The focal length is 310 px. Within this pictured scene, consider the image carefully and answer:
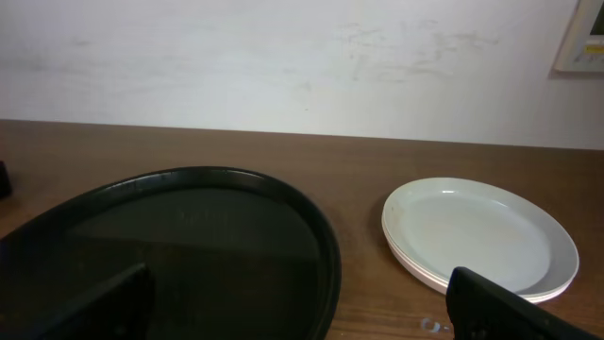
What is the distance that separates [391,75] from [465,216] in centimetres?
29.1

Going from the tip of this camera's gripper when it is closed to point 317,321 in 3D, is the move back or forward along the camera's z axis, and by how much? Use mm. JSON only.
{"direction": "forward", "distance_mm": 158}

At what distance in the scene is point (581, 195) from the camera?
0.421 meters

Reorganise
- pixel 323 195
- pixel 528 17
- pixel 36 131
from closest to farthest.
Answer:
pixel 323 195 → pixel 528 17 → pixel 36 131

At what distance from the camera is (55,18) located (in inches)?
22.93

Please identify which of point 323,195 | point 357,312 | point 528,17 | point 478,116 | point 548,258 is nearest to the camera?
point 357,312

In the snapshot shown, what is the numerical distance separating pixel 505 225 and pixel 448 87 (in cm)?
28.7

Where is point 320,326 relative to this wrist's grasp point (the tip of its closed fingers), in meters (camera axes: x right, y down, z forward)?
(0.017, 0.088, 0.145)

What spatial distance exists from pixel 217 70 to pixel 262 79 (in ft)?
0.295

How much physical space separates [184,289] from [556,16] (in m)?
0.649

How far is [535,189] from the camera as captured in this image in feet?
1.432

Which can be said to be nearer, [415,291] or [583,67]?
[415,291]

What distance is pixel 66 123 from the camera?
67.9 centimetres

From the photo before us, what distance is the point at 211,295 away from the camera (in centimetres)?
28.6

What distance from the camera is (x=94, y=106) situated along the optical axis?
0.657 m

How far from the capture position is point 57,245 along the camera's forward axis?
1.129 feet

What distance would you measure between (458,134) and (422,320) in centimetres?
42.9

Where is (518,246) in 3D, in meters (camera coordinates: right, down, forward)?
(0.238, 0.083, 0.329)

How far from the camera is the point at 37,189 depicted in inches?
17.52

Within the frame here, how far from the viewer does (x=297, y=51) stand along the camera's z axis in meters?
0.553

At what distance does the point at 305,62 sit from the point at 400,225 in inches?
13.62

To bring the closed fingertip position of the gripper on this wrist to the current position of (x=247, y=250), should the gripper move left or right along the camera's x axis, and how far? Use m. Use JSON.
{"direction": "left", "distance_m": 0.056}

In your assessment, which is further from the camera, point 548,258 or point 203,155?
point 203,155

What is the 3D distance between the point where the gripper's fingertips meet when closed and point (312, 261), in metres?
0.233

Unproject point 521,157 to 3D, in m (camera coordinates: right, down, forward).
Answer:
(0.384, -0.021, 0.525)

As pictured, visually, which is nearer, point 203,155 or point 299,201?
point 299,201

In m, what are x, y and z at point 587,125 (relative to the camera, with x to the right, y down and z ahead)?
(0.518, -0.079, 0.546)
